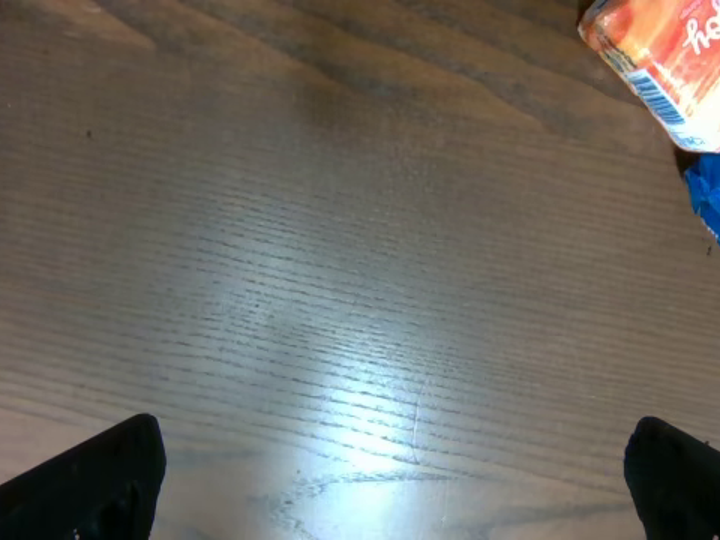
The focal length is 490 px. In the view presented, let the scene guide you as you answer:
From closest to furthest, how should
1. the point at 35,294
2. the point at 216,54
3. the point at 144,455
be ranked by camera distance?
the point at 144,455 < the point at 216,54 < the point at 35,294

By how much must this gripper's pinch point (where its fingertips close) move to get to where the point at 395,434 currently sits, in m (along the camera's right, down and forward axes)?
(0.013, 0.052, 0.158)

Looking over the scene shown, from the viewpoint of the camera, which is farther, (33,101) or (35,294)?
(35,294)

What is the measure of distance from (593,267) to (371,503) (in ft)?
0.563

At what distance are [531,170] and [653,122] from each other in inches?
2.24

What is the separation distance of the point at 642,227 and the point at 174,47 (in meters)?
0.218

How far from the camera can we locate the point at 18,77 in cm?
20.1

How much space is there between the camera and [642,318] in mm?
233

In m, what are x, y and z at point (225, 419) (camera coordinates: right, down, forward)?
(-0.067, 0.075, 0.250)

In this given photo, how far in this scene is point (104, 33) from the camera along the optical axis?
196 millimetres

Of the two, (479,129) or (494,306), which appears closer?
(479,129)

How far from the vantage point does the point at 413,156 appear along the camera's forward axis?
0.210 m

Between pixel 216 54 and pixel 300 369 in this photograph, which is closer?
pixel 216 54

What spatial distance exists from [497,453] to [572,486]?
51mm

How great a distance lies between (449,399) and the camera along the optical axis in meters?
0.247

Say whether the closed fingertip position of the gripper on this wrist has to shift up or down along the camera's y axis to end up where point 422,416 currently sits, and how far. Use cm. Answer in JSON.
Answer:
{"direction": "down", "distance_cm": 4.2}

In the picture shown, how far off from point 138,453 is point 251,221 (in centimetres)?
13.7

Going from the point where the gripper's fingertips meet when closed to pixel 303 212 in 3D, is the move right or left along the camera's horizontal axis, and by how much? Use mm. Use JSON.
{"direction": "left", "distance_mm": 30}

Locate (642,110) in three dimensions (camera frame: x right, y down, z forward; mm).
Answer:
(123, -70, 203)

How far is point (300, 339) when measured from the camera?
0.236 metres

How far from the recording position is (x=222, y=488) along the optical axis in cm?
26.3

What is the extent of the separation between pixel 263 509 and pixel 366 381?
0.096 m

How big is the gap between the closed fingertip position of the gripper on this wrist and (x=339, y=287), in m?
0.137

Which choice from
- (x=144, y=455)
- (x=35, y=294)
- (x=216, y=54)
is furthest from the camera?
(x=35, y=294)

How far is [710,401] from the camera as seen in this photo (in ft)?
0.812

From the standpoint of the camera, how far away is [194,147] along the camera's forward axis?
0.209 m

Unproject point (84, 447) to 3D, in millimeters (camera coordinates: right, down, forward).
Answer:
(-45, 29, 82)
